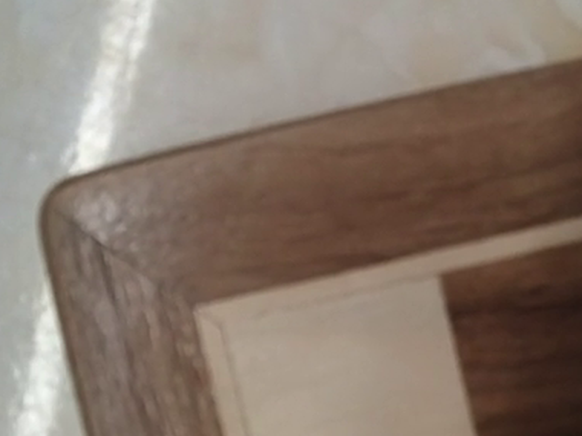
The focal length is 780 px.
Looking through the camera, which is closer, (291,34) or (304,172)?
(304,172)

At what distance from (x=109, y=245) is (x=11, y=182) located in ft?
0.118

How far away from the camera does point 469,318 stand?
0.345 ft

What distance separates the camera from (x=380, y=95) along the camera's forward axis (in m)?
0.130

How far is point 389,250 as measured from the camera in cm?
10.6

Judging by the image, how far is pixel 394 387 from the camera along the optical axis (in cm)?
10.5

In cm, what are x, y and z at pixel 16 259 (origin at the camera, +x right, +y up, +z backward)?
(-4.8, -0.7, -13.2)

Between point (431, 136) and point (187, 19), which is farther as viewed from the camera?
point (187, 19)

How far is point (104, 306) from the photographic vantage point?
0.107 metres

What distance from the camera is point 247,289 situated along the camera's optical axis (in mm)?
106

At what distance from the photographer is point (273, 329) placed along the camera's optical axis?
0.106 metres

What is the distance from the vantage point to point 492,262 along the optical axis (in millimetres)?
105

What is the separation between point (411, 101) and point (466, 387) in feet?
0.133

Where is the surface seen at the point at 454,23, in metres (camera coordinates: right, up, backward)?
(0.028, 0.033, -0.130)

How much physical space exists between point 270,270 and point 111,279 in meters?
0.022

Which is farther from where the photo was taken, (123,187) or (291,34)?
(291,34)

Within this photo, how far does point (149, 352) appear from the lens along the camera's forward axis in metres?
0.107

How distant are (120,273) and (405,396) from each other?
4.3 cm

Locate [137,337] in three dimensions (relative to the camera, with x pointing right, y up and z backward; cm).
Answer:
(-2.1, -1.6, -10.7)

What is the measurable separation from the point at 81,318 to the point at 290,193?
34mm
